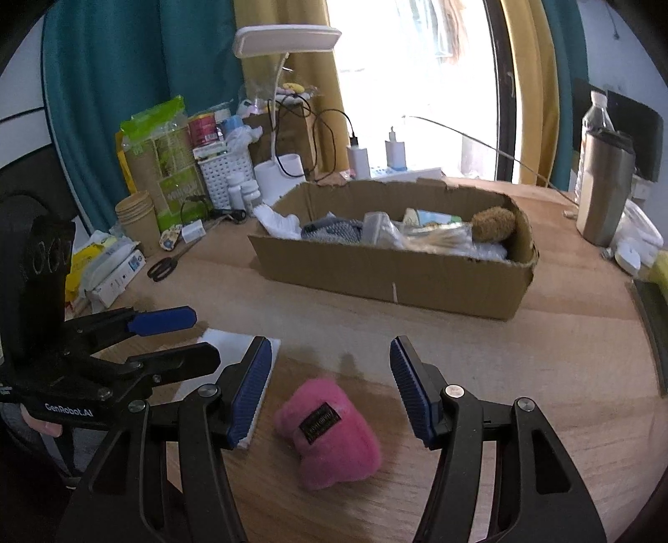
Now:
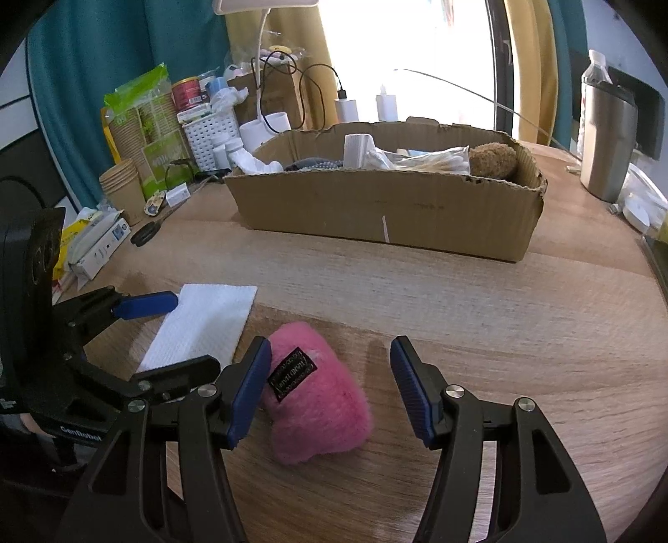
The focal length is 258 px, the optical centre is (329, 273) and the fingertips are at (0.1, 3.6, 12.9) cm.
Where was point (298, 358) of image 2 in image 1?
[326, 410]
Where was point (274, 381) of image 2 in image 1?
[305, 427]
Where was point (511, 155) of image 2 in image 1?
[510, 220]
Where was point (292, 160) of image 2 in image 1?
[308, 214]
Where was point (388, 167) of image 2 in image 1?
[401, 244]
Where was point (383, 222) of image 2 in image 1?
[393, 286]
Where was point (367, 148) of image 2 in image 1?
[382, 224]
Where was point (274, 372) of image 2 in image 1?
[304, 420]
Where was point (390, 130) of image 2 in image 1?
[402, 192]
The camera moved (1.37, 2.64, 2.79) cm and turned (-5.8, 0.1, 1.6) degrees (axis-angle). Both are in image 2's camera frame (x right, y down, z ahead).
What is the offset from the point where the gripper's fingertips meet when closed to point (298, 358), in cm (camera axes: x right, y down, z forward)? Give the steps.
In image 1: (326, 410)
Lens distortion: significant, but it mostly cancels in the depth
Corrected for the turn = (326, 410) rotated by (5.8, -0.1, -1.6) degrees = (329, 378)
Disparity in x = 329 − 298 = 31 px
Pixels from centre = 329 − 329 = 0 px
Depth = (focal length × move right − pixels from centre × move ahead) / disparity = (258 × 1.37 − 0 × 2.79) / 31 = (353.46 − 0) / 31 = 353.46 / 31 = 11.4 cm
Right of the camera ≈ -1.5 cm
Down from the camera ≈ 3.9 cm
Offset = (right, down, depth) − fingertips = (-1.5, 3.9, 11.4) − (0.1, 3.6, 12.9) = (-1.6, 0.3, -1.5) cm
Between the fingers? yes
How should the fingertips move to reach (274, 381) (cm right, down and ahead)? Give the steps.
In image 1: (305, 427)
Lens distortion: significant, but it mostly cancels in the depth
Corrected for the turn = (305, 427) rotated by (5.8, -0.1, -1.6) degrees = (310, 394)
Disparity in x = 310 − 274 = 36 px
Pixels from centre = 310 − 329 = -19 px
Depth = (focal length × move right − pixels from centre × move ahead) / disparity = (258 × 1.37 − (-19) × 2.79) / 36 = (353.46 − (-53.01)) / 36 = 406.47 / 36 = 11.3 cm
Right of the camera ≈ -2.6 cm
Down from the camera ≈ 5.1 cm
Offset = (right, down, depth) − fingertips = (-2.6, 5.1, 11.3) − (0.1, 3.6, 12.9) = (-2.7, 1.5, -1.6) cm
Between the fingers? maybe
